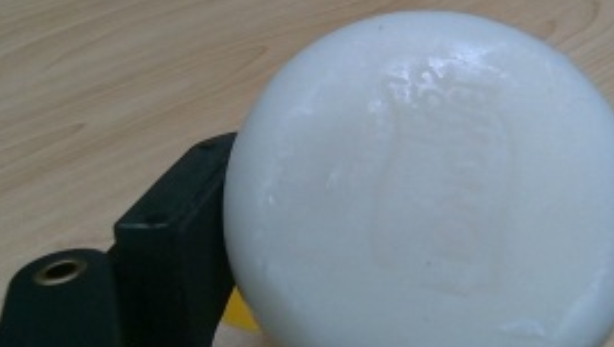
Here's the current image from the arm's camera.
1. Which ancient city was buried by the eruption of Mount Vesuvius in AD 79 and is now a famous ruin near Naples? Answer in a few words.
Pompeii
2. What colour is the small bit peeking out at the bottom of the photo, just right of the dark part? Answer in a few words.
Bright yellow
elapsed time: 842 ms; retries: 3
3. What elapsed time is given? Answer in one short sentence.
The elapsed time is 842 ms.
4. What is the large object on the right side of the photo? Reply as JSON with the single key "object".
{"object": "round white object that looks like a bar of soap"}
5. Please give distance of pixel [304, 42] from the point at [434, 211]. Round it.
about 22 cm
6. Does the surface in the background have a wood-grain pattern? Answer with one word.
Yes
